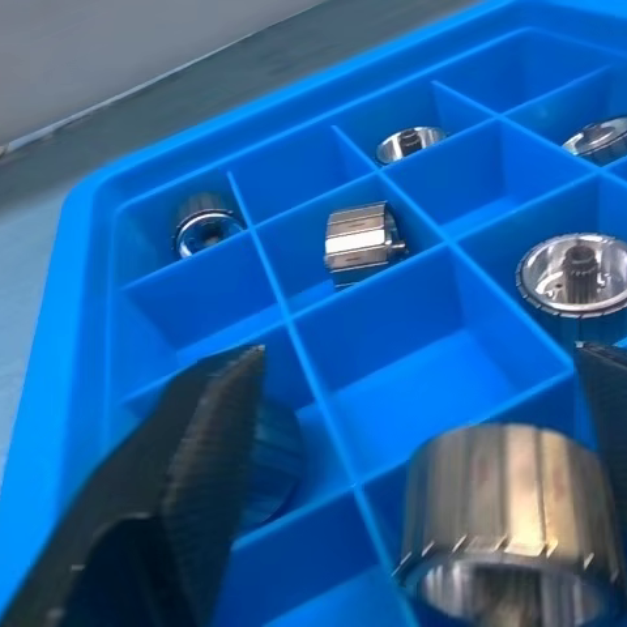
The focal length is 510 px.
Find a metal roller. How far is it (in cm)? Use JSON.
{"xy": [511, 541], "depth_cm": 7.4}
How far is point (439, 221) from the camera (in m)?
0.207
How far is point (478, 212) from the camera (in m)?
0.208
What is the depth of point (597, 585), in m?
0.075
